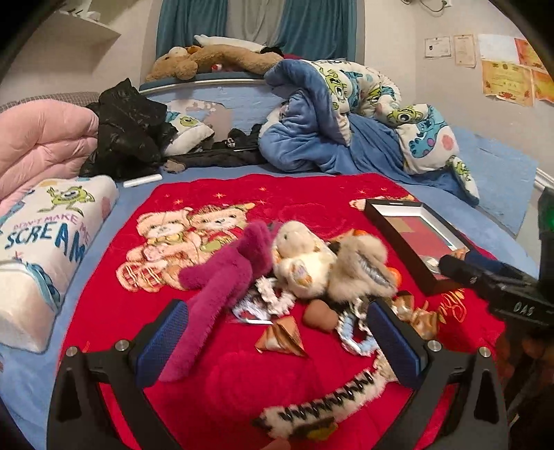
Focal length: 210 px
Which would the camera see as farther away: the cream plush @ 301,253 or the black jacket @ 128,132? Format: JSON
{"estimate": "black jacket"}
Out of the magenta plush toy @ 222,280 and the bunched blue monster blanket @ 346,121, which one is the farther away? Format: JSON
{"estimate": "bunched blue monster blanket"}
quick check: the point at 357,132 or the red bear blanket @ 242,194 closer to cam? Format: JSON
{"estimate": "red bear blanket @ 242,194"}
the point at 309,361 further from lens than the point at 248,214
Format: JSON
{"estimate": false}
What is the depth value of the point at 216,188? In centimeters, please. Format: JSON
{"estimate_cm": 61.6}
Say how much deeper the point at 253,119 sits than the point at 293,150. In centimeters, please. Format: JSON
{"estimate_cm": 33.4}
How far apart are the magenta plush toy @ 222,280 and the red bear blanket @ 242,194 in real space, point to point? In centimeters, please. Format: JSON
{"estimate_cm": 42.5}
